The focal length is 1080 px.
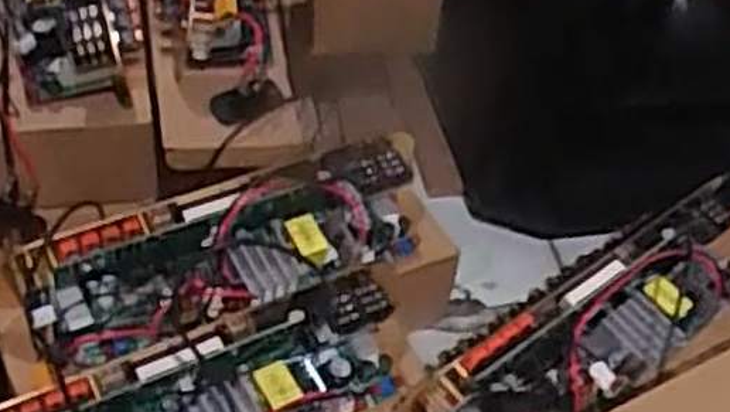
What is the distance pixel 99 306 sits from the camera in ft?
2.149

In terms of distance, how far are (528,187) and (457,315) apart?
13.4 centimetres

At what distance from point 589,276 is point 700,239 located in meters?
0.099

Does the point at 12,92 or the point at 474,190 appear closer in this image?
the point at 12,92

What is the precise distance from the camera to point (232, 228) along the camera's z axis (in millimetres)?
677

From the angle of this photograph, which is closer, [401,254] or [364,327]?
[364,327]

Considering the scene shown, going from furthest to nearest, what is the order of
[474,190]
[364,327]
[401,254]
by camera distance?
1. [474,190]
2. [401,254]
3. [364,327]

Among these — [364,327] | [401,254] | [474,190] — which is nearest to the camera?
[364,327]

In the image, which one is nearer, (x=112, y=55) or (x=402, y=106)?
(x=112, y=55)

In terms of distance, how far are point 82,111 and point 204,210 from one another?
0.106 metres

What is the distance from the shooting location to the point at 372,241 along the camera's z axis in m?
0.712

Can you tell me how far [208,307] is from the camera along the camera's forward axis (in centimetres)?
64.9

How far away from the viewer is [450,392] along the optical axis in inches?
23.82

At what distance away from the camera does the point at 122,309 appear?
0.657 metres

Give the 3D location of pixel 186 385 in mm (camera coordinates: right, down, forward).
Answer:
(-102, 102, 602)

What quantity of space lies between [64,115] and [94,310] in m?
0.128

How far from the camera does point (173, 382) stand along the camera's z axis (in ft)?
1.962

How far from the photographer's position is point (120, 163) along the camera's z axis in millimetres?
699

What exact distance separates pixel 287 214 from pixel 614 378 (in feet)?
0.747

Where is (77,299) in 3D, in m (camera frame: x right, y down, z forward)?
(-0.176, 0.057, 0.648)

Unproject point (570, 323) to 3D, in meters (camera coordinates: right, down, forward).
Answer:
(0.124, 0.072, 0.658)

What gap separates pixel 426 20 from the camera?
0.781 metres

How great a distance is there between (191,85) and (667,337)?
34.5cm
